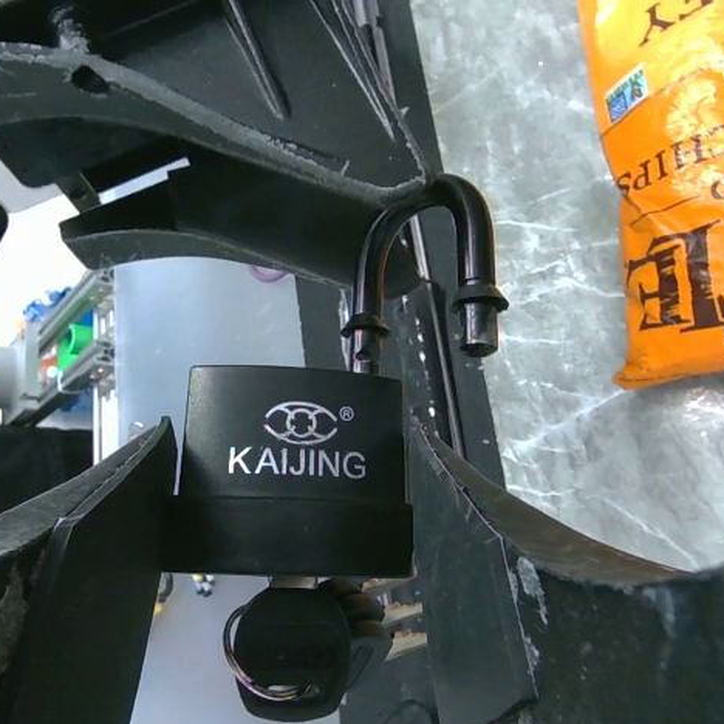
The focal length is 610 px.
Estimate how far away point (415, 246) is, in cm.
43.3
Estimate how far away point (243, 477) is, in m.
0.134
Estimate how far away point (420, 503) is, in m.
0.125
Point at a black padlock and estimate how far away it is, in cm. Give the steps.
Pixel: (293, 460)
Opposite edges: (181, 469), (404, 473)
Size in the image = sqrt((404 - 181)^2 + (473 - 469)^2) = 223 px
Actual size: about 5.0 cm
Depth = focal length * actual size / size in the image = 610 * 5.0 / 223 = 13.7 cm
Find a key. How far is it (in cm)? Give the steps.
Pixel: (293, 633)
Opposite edges: (234, 655), (350, 655)
Size in the image = 350 - 234 = 116 px
Actual size: about 2.7 cm
Depth = focal length * actual size / size in the image = 610 * 2.7 / 116 = 14.2 cm
